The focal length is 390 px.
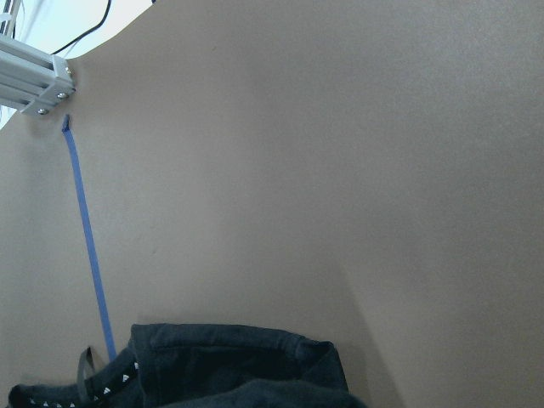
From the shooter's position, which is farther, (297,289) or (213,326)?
(213,326)

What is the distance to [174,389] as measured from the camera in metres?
0.31

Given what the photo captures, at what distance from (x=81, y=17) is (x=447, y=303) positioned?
2.024 feet

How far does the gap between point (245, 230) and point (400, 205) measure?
113mm

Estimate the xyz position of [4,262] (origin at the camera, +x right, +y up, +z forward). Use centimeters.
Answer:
(-29.7, -6.6, 43.3)

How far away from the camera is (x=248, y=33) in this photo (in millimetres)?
305

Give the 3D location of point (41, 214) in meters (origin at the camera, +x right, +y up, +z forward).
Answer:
(-0.242, -0.012, 0.409)

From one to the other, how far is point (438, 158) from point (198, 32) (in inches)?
8.67

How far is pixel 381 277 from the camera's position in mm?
242

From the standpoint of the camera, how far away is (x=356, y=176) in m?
0.26

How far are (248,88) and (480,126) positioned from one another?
163mm

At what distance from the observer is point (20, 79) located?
355 mm

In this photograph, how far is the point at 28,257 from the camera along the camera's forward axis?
0.41m

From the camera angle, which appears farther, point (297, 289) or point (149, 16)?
point (149, 16)

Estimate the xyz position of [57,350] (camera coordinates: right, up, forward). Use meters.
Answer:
(-0.208, -0.143, 0.378)

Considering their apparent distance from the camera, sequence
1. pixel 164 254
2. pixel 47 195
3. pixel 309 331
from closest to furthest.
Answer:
1. pixel 309 331
2. pixel 164 254
3. pixel 47 195

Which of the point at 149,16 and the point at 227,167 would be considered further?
the point at 149,16

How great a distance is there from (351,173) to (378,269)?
63 mm

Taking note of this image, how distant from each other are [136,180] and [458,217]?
0.852ft

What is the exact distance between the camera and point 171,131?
0.33 meters

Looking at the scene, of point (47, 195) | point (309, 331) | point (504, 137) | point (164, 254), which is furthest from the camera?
point (47, 195)

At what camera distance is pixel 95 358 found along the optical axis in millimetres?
352

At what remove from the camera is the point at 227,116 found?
0.31 meters
